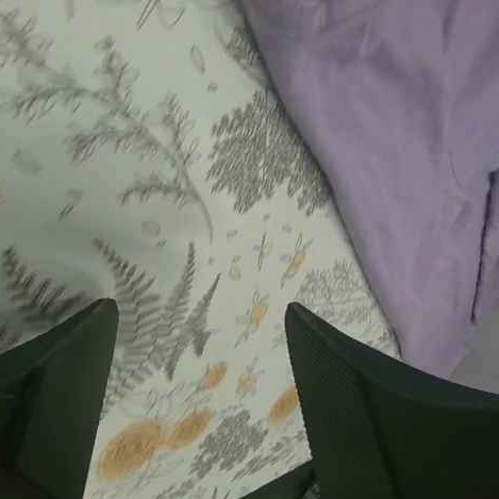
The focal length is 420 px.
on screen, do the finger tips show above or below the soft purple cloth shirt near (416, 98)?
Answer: The finger tips appear below the soft purple cloth shirt near (416, 98) in the picture.
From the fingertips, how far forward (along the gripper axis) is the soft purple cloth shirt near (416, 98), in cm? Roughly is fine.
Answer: Looks like 12 centimeters.
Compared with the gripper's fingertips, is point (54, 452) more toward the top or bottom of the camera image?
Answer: Point (54, 452) is nearer the bottom of the camera image than the gripper's fingertips.
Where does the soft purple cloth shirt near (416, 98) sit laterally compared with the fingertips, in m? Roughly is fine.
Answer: 0.11 meters right to line up with the soft purple cloth shirt near (416, 98).
